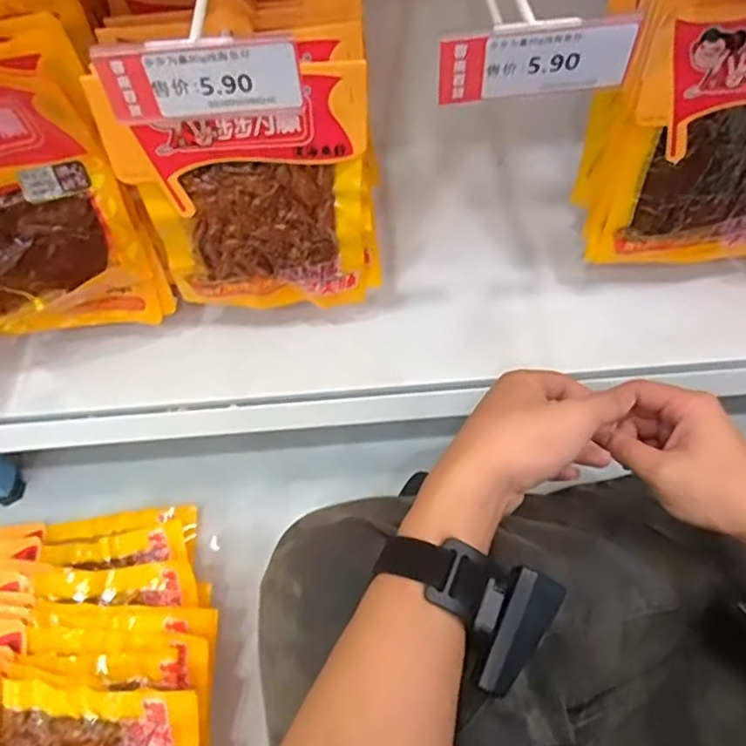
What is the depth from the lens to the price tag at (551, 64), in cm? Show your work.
Edges: (438, 68), (634, 47)
True size across the view ~ 10.1 cm
Size in pixels = sqrt((634 - 438)**2 + (68 - 47)**2) = 197 px
Focal length ~ 650 px
Depth = focal length * true size / size in pixels = 650 * 10.1 / 197 = 33.3 cm
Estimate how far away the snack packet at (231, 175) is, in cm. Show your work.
Edges: (110, 161), (373, 161)
True size across the view ~ 20.3 cm
Size in pixels = 373 - 110 = 263 px
Depth = focal length * true size / size in pixels = 650 * 20.3 / 263 = 50.2 cm
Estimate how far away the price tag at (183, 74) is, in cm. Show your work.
Edges: (101, 84), (299, 66)
True size across the view ~ 10.1 cm
Size in pixels = sqrt((299 - 101)**2 + (84 - 66)**2) = 199 px
Depth = focal length * true size / size in pixels = 650 * 10.1 / 199 = 33.0 cm
